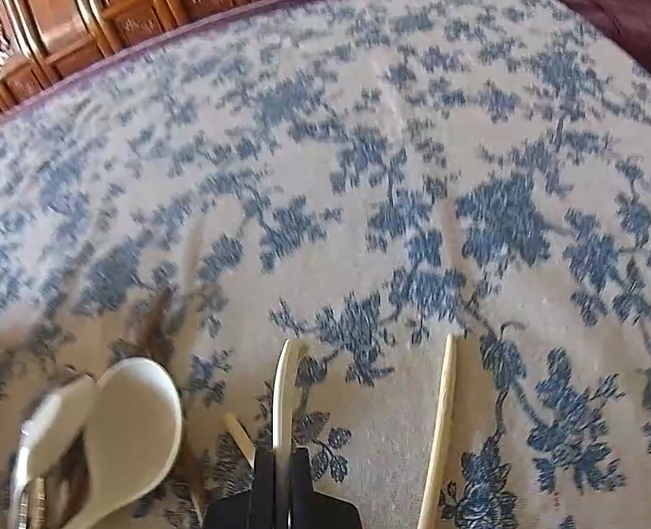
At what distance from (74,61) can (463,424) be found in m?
1.490

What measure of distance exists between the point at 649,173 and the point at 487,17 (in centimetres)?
28.0

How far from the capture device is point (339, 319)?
0.199m

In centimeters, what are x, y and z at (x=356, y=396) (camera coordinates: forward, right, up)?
(17.2, 1.3, -5.2)

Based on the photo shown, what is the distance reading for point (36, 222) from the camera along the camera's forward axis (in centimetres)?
34.3

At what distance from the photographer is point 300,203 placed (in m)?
0.258

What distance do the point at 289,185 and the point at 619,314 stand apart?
195mm

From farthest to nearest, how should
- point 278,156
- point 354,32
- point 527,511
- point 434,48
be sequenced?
point 354,32
point 434,48
point 278,156
point 527,511

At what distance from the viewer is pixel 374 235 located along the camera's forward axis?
228 millimetres

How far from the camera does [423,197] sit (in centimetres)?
23.9

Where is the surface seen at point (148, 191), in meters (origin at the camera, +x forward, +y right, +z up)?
(0.312, -0.128, 0.058)

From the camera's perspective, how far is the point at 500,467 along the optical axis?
0.141 m

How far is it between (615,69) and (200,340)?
0.392 meters

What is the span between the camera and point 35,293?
27.4 cm

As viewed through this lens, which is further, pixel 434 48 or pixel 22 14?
pixel 22 14

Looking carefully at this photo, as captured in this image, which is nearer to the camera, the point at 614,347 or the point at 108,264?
the point at 614,347

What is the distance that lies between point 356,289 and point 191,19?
3.956ft

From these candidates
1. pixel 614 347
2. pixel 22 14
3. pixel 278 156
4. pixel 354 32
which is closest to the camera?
pixel 614 347

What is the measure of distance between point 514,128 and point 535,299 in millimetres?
136

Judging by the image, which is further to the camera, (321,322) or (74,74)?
(74,74)

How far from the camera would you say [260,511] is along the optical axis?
0.083 m

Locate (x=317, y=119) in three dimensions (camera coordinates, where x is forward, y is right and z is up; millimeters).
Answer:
(318, -4, 106)

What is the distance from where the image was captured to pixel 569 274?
0.616 ft
